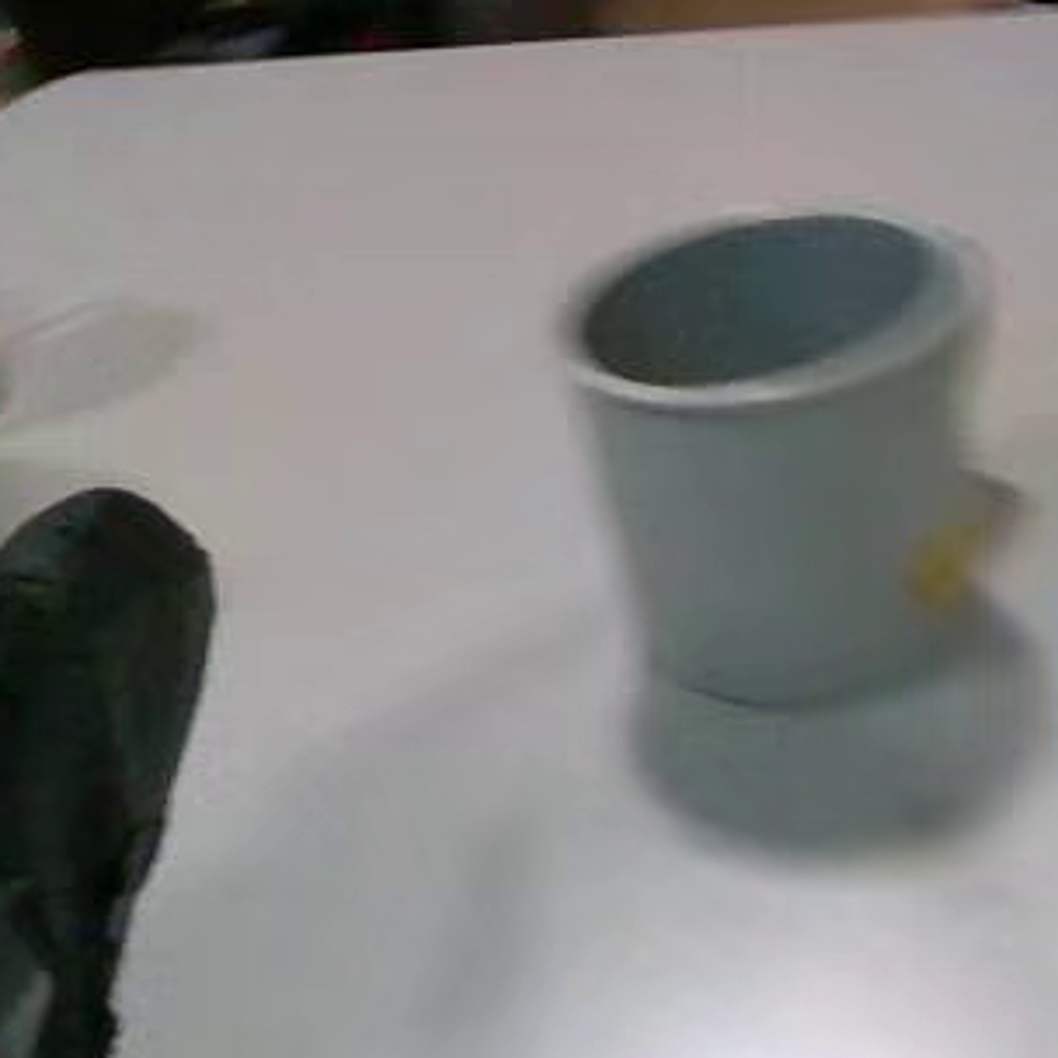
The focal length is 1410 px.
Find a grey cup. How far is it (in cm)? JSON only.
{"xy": [784, 443], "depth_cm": 25.3}
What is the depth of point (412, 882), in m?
0.278
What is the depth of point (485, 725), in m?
0.310
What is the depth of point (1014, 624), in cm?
29.6
